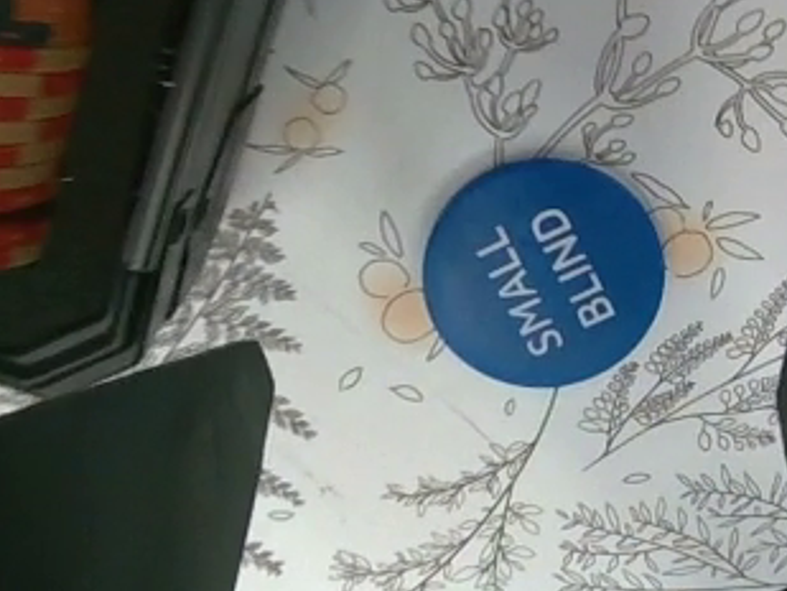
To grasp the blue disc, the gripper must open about 4.8 cm.
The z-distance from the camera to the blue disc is 20.0 cm.
